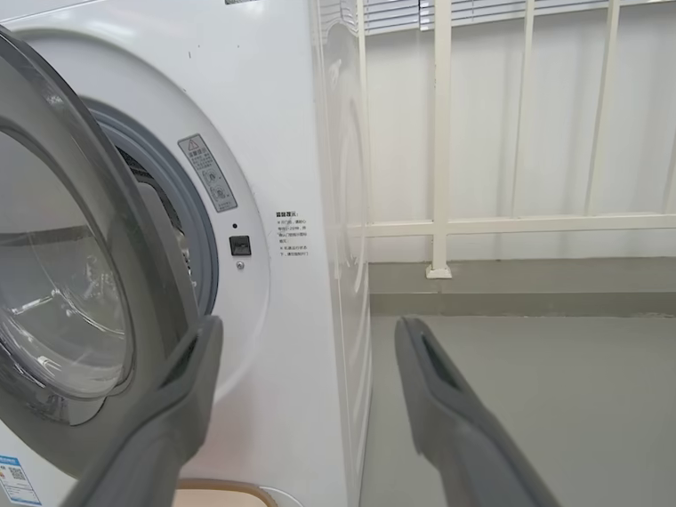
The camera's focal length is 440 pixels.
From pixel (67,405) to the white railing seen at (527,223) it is 126.1 cm.
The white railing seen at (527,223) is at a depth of 135.1 cm.
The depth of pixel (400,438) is 82.1 cm.
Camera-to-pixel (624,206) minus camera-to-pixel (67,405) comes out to 89.4 cm.
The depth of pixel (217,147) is 43.6 cm.
